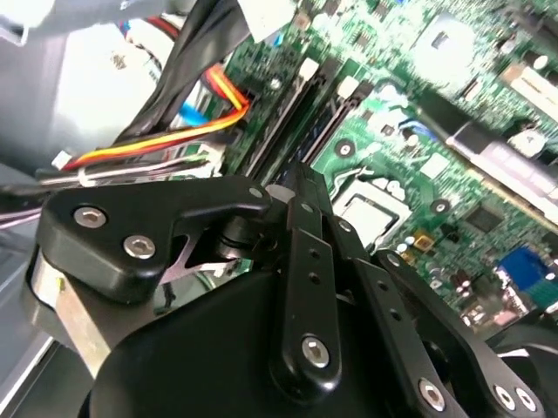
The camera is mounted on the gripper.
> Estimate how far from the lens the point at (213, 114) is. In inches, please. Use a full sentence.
The distance between the lens and the point at (213, 114) is 7.5 in.
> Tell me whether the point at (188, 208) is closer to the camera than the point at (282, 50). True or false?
True.
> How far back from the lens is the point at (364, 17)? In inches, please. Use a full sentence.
The z-distance from the camera to the point at (364, 17) is 6.5 in.
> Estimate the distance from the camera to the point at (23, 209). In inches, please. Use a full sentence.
The estimated depth of the point at (23, 209) from the camera is 6.1 in.
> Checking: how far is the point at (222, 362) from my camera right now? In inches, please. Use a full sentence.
Along the camera's viewing axis, the point at (222, 362) is 2.5 in out.
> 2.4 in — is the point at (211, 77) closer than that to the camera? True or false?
False.
